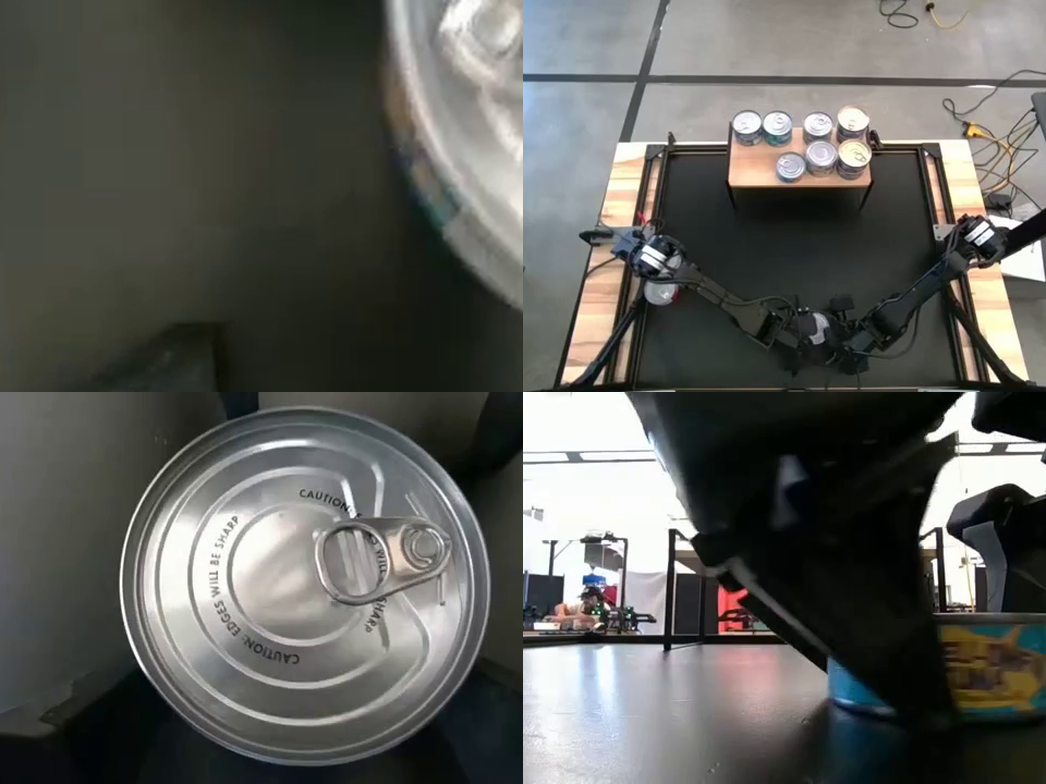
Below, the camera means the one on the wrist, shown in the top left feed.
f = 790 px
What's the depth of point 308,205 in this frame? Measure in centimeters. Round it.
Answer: Approximately 12 centimeters.
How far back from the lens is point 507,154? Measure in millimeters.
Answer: Approximately 75 millimeters.
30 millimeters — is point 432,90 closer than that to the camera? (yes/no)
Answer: No.
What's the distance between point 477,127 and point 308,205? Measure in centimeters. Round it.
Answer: Approximately 5 centimeters.
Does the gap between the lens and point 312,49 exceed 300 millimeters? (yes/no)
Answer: No.
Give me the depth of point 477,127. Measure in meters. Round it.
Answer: Approximately 0.08 meters.
